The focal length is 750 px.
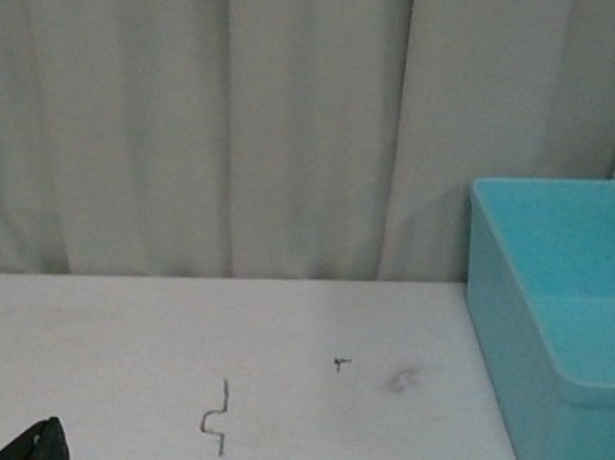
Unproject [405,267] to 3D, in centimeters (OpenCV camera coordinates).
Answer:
(7.8, 3.0, 60.2)

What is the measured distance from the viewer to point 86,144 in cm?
53.4

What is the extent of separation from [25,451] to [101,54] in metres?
0.448

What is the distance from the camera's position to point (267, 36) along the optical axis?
0.491m

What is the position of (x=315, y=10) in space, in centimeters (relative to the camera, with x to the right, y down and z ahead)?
(0.5, -14.0, 48.5)

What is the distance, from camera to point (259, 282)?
1.994 ft

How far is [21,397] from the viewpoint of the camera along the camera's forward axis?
480 mm

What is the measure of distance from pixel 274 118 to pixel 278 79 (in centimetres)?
2.9

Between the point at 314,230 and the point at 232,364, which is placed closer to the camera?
the point at 232,364

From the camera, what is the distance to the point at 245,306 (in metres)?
0.575

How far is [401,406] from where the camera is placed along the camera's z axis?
0.481 meters

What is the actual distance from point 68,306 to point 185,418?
16.1cm

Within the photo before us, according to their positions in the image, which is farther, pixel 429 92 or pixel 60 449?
pixel 429 92

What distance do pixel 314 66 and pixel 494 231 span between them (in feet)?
0.532

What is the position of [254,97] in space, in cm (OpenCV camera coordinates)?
(-3.7, -9.0, 51.4)

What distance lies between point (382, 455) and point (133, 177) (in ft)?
0.885

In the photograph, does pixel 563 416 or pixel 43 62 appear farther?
pixel 43 62

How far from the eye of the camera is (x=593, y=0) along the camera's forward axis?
49.9 cm

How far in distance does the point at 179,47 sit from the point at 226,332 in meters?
0.204

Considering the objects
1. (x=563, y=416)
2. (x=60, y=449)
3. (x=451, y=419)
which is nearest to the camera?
(x=60, y=449)

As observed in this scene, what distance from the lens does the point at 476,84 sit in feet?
1.673

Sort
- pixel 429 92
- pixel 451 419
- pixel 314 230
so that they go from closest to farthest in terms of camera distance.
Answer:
1. pixel 451 419
2. pixel 429 92
3. pixel 314 230

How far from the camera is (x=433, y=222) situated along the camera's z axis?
1.888ft
